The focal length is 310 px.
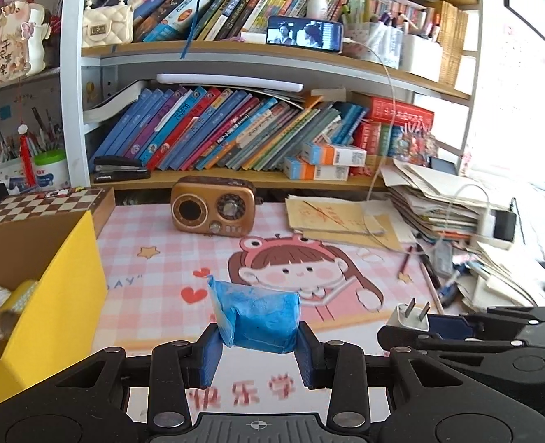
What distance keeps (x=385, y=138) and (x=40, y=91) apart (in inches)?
38.87

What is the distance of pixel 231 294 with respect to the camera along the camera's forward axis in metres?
0.146

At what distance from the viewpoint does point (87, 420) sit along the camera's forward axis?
0.157 feet

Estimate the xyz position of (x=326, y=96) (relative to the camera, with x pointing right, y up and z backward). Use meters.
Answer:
(0.137, 0.318, -0.726)

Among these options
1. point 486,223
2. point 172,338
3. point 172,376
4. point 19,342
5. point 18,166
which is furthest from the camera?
point 18,166

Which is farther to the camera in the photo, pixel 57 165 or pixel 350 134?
pixel 350 134

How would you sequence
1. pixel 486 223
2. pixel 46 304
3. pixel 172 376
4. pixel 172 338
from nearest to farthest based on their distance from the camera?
pixel 172 376
pixel 46 304
pixel 172 338
pixel 486 223

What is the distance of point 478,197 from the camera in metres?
0.557

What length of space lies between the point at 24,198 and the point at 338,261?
2.076ft

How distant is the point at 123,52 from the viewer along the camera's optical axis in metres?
0.478

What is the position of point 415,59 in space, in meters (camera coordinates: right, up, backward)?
(0.319, 0.370, -0.568)

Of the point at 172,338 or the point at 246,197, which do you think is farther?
the point at 246,197

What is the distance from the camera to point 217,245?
47.7cm

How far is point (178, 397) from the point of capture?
0.207 feet

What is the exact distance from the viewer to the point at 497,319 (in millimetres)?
168

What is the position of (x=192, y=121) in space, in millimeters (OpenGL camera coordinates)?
(-170, 220, -629)

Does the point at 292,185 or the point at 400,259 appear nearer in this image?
the point at 400,259

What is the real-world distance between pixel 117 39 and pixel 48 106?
0.409 metres

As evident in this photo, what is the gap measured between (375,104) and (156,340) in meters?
0.714

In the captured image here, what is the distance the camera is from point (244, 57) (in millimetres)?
568

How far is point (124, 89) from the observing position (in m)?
0.525

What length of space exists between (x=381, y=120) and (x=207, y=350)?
0.769m

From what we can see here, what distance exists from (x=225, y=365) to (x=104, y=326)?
0.148 metres
